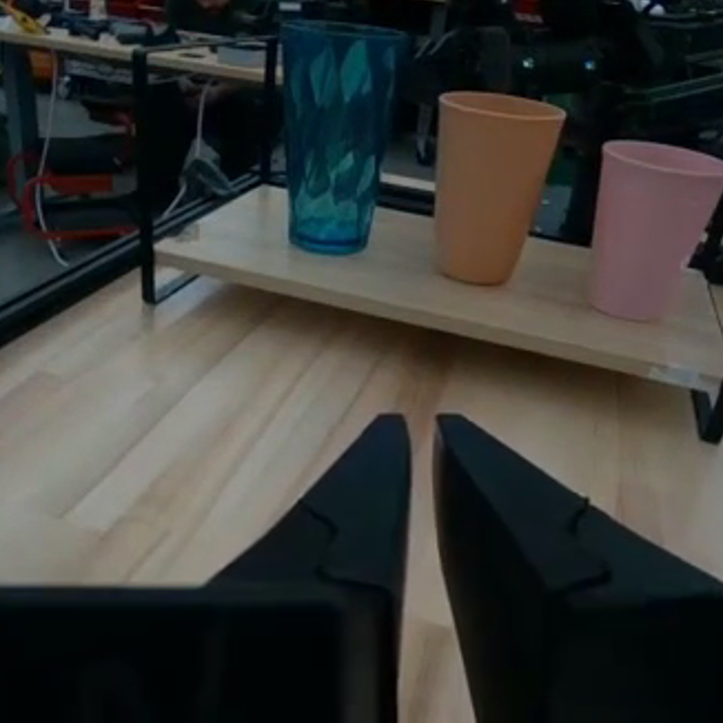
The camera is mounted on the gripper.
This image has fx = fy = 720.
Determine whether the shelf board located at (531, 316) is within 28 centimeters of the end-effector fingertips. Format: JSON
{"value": false}

